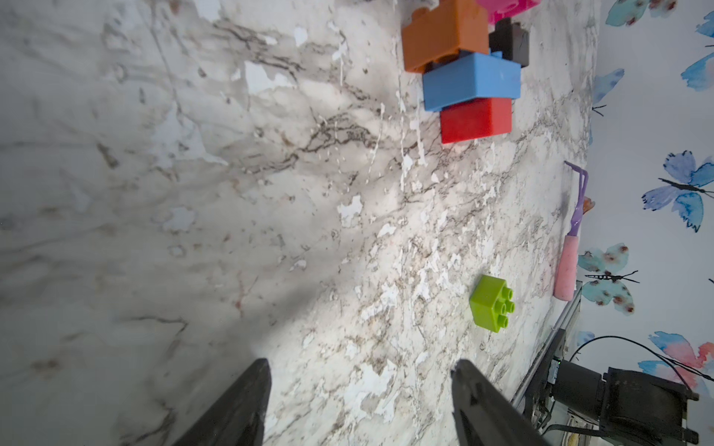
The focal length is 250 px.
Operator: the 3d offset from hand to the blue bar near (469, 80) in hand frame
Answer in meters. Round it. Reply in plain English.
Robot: The fingertips need to go 0.06 m right, 0.09 m up and 0.08 m forward.
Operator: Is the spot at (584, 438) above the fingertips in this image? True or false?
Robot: False.
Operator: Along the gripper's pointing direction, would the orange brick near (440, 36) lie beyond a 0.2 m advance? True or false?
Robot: false
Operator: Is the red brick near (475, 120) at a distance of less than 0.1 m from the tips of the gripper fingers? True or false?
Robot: false
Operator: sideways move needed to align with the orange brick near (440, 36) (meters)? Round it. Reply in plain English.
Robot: Close to 0.04 m right.
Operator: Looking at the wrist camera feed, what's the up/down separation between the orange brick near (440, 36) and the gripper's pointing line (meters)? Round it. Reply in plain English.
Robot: It's 0.11 m up.
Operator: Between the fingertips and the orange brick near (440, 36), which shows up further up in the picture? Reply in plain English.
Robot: In the picture, the orange brick near (440, 36) appears further up.
